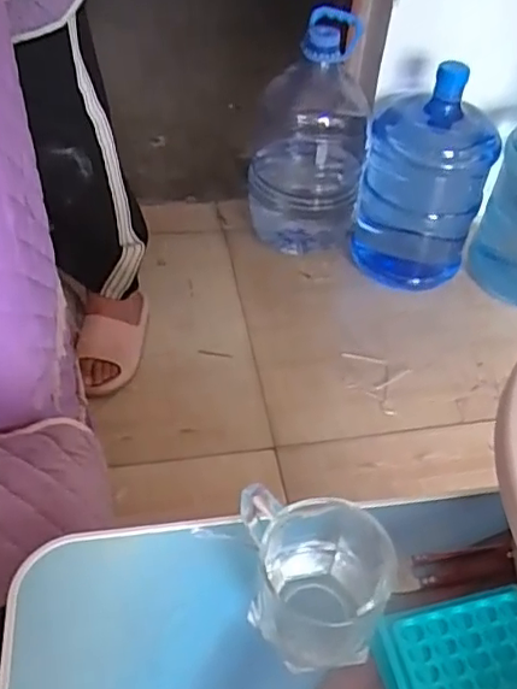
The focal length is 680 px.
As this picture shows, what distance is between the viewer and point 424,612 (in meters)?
0.397

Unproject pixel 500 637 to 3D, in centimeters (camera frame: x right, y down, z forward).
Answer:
(14.0, 17.0, 38.6)

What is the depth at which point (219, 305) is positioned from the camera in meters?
1.348

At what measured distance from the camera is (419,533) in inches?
18.70

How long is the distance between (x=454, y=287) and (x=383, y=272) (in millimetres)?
151

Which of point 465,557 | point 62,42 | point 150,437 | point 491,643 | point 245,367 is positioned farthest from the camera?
point 245,367

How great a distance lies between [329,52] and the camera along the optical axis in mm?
1272

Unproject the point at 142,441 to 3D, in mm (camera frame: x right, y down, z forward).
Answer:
(-188, 158, 1118)

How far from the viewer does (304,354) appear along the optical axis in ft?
4.209

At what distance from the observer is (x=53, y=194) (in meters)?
1.133

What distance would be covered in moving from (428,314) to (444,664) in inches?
41.09

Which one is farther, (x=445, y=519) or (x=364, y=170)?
(x=364, y=170)

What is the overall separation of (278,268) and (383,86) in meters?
0.451

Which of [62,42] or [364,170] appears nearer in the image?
[62,42]

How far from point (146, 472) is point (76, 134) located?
0.524 meters

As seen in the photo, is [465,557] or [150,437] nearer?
[465,557]

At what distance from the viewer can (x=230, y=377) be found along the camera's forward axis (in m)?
1.234

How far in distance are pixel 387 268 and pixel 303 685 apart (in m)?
1.132

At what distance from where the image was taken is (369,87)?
1.469 meters

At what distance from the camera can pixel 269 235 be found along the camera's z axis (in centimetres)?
147.7

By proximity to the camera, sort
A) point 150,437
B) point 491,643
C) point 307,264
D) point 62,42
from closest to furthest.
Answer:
point 491,643, point 62,42, point 150,437, point 307,264

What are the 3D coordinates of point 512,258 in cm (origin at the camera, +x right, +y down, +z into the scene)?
(52.7, -17.9, 139.8)

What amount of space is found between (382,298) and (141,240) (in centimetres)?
51.1
